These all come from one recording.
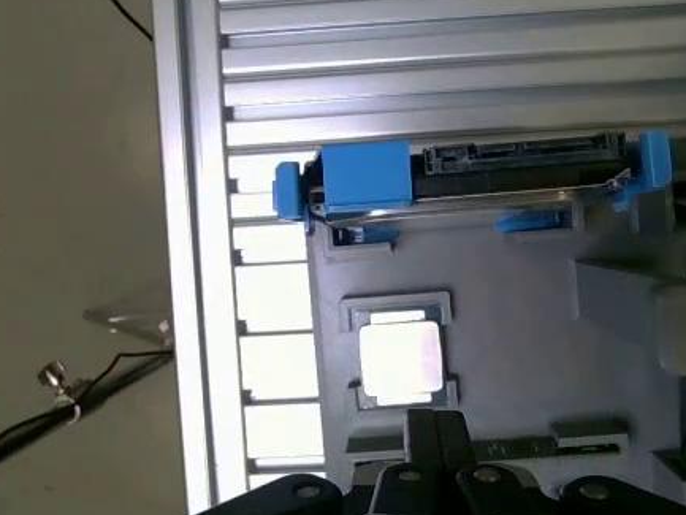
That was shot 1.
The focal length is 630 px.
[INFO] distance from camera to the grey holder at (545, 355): 12.9 inches
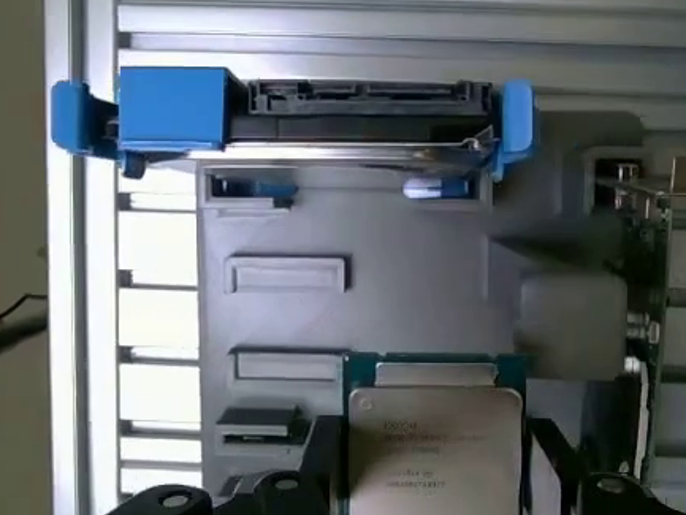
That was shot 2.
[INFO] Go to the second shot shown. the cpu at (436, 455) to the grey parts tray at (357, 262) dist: 6.8 inches
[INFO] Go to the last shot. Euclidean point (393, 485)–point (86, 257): 9.5 inches
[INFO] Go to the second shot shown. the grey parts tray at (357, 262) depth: 12.0 inches
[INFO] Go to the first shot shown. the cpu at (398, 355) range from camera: 12.7 inches
